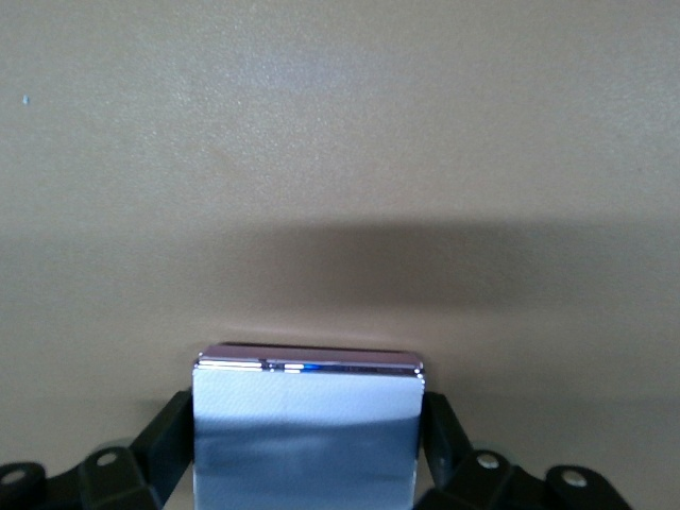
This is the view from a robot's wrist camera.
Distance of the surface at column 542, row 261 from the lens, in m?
0.138 metres
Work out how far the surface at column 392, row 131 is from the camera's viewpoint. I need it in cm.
13.3 centimetres
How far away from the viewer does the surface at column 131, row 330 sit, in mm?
146 millimetres
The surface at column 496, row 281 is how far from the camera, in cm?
13.9 centimetres
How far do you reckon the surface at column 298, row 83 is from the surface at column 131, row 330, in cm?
10.3 centimetres
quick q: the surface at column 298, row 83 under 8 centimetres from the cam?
no
